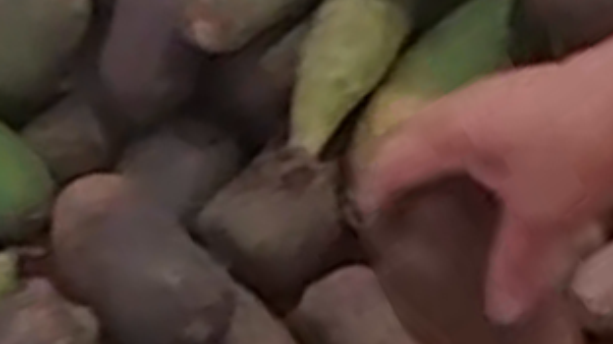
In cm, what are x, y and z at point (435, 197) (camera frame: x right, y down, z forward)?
(5.1, 1.0, 61.3)

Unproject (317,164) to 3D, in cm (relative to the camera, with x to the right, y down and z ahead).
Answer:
(0.6, -0.4, 87.8)

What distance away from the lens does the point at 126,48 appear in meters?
0.922

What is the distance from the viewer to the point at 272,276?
878mm

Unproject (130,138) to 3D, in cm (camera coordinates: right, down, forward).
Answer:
(-10.8, -2.1, 94.4)

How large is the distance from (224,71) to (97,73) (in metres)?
0.082

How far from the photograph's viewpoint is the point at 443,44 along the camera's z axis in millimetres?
903

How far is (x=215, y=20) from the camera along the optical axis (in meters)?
0.872

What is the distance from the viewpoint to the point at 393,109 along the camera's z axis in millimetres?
886

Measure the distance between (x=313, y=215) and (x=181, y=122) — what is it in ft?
0.322

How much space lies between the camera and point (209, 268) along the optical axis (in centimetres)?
78.3

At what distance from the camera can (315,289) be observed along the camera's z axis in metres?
0.837

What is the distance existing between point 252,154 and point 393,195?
340 mm

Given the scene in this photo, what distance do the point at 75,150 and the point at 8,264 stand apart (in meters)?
0.128

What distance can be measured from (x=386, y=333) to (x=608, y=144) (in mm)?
262

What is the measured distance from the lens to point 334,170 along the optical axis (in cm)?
88.4

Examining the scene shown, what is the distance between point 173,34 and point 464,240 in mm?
326

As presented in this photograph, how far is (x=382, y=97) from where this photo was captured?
34.83 inches
